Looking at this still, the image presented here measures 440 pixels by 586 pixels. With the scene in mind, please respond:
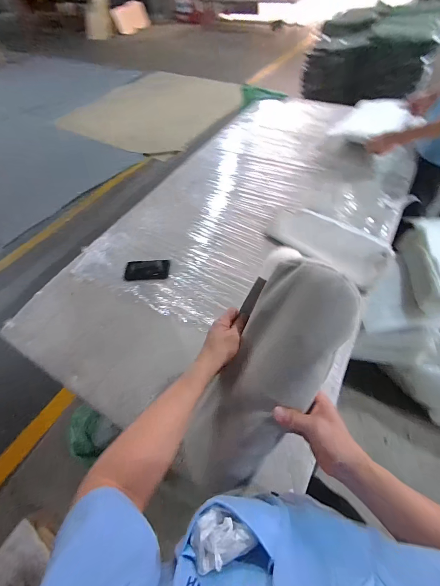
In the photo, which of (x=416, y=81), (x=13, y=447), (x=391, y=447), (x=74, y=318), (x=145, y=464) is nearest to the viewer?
(x=145, y=464)

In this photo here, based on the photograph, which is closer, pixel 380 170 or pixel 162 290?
pixel 162 290

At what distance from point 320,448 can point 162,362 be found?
1.740 ft

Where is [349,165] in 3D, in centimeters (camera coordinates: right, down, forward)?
(65.0, -64.1, 133.4)

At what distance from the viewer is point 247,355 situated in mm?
480

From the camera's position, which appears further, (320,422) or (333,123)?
(333,123)

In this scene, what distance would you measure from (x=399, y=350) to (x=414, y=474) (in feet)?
1.86

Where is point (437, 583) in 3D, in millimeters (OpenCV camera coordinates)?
(171, 229, 209)

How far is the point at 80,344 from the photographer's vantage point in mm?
831

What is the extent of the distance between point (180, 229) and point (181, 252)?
0.13 meters

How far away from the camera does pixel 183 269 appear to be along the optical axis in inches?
37.82

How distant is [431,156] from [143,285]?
1.40 m

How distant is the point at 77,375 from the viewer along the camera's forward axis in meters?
0.79

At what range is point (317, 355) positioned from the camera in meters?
0.41

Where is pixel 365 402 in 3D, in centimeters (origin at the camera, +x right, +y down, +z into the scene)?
(72.3, 54.7, 132.2)

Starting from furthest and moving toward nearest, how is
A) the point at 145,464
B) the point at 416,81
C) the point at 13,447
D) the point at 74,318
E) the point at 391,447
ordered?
1. the point at 416,81
2. the point at 13,447
3. the point at 391,447
4. the point at 74,318
5. the point at 145,464

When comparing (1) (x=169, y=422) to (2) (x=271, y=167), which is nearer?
(1) (x=169, y=422)

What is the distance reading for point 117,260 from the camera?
1009mm

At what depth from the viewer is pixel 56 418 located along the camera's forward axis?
151.8cm

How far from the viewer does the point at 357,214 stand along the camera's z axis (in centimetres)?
103.7

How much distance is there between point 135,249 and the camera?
103.6 centimetres

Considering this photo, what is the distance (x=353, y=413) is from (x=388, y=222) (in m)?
0.91

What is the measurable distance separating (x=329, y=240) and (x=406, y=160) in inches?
22.91
